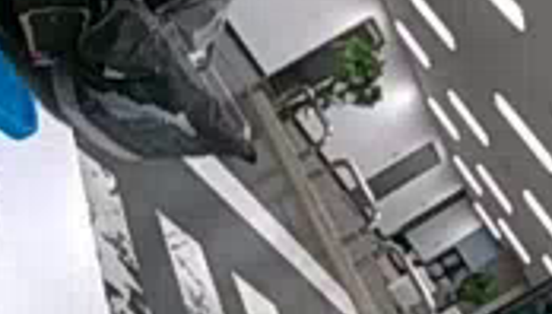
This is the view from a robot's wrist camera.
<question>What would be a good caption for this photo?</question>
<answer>A tilted view of a bright indoor space with a shiny dark object up close.</answer>
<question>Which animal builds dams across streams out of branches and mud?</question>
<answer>A beaver</answer>
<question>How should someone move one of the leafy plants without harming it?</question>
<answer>Support its base, avoid the leaves</answer>
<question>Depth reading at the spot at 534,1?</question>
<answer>About 4.84 m.</answer>
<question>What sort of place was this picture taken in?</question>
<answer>A large, brightly lit indoor space</answer>
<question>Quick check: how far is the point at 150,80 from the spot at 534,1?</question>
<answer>About 5.07 m.</answer>
